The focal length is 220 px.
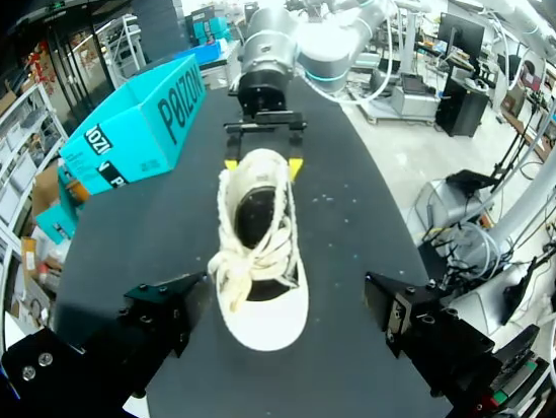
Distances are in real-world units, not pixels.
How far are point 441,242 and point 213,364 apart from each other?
40.79 inches

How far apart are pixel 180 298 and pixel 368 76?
10.275 feet

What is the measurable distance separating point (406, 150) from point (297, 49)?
146.1 centimetres

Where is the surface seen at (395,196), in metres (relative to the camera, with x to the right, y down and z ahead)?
(0.715, -0.073, 1.167)

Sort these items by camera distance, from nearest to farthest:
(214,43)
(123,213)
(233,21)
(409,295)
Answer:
1. (409,295)
2. (123,213)
3. (214,43)
4. (233,21)

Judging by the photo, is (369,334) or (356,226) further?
(356,226)

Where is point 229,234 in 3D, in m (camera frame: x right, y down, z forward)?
(-0.045, 0.024, 0.196)

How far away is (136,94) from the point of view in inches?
22.17

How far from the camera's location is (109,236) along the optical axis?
1.035ft

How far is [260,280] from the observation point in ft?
0.60

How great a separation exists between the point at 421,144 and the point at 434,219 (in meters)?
0.97

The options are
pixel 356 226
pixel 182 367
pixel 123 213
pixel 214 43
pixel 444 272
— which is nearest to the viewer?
pixel 182 367

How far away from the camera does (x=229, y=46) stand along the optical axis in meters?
1.38

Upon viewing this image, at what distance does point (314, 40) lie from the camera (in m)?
0.31

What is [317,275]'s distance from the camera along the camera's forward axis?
24.5 centimetres

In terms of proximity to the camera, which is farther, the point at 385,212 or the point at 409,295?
the point at 385,212

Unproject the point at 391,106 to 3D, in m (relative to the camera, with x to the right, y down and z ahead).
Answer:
(1.082, -0.982, 1.674)

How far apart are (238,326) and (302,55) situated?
0.44 m

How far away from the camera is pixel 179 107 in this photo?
424 millimetres

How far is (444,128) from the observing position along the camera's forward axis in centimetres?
151.6

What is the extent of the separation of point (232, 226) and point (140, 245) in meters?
0.21

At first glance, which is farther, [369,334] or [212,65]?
[212,65]

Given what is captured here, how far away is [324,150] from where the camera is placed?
375 mm
